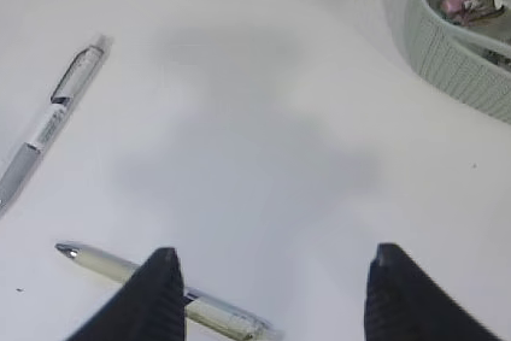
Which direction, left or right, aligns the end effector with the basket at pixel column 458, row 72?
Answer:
right
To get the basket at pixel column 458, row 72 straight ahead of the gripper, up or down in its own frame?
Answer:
down
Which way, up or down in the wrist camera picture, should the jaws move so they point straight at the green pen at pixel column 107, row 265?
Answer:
down
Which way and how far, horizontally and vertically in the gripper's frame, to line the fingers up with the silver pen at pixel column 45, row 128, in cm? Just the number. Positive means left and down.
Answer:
14.7, 8.5
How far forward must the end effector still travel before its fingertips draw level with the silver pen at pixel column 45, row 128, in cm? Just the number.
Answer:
26.8
